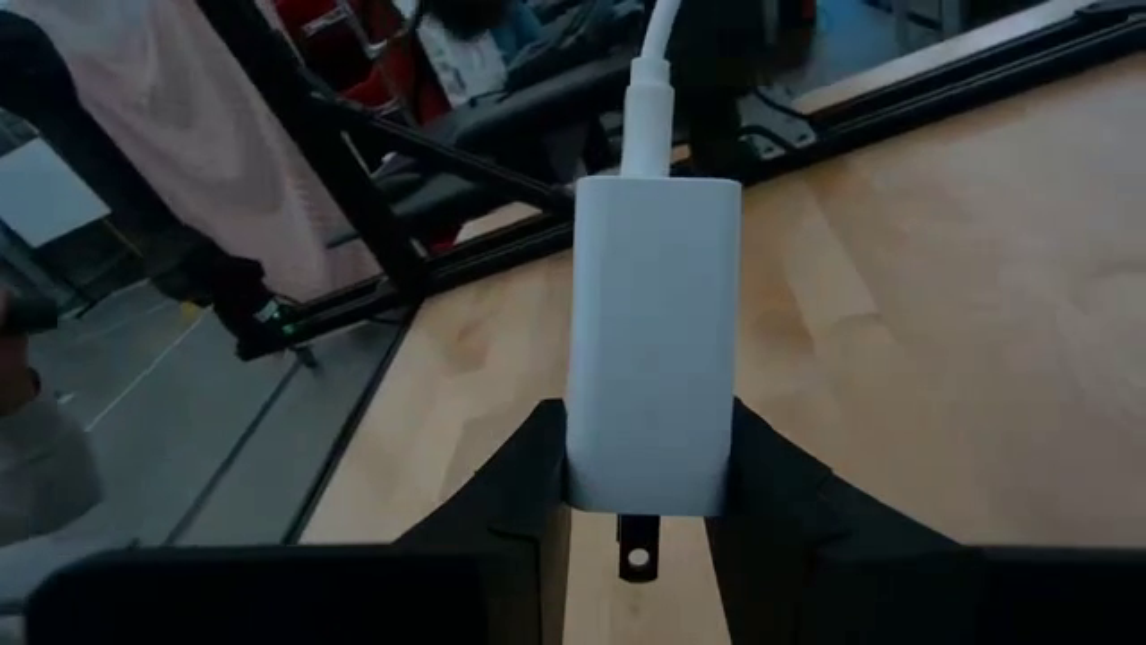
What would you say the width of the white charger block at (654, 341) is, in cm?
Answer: It measures about 2.4 cm.
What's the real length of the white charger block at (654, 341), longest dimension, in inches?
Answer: Around 1.9 in long.
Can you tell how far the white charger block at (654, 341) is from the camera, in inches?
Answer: Maybe 3.3 in.
